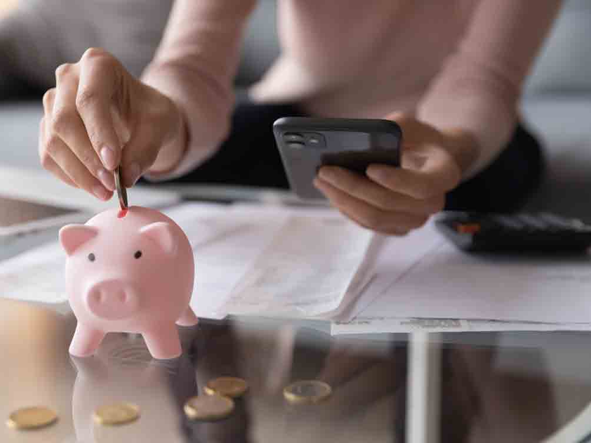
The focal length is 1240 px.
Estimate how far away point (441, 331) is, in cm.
80.5
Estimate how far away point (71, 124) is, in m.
0.829
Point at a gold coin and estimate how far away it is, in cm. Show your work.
Location: (31, 417)
Edges: (7, 421), (56, 415)
Size in pixels = sqrt((56 - 7)**2 + (421 - 415)**2) = 49 px
True size ~ 2.8 cm
Distance = focal length * true size / size in pixels = 1240 * 2.8 / 49 = 70.9 cm
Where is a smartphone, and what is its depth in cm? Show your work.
Location: (333, 147)
Edges: (281, 155), (401, 138)
Size in pixels = sqrt((401 - 281)**2 + (155 - 138)**2) = 121 px
True size ~ 8.7 cm
Distance = focal length * true size / size in pixels = 1240 * 8.7 / 121 = 89.2 cm
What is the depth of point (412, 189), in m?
0.923
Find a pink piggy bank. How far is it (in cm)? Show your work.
Location: (129, 278)
Edges: (110, 209), (154, 357)
Size in pixels = sqrt((154 - 110)**2 + (357 - 209)**2) = 154 px
True size ~ 9.5 cm
Distance = focal length * true size / size in pixels = 1240 * 9.5 / 154 = 76.5 cm
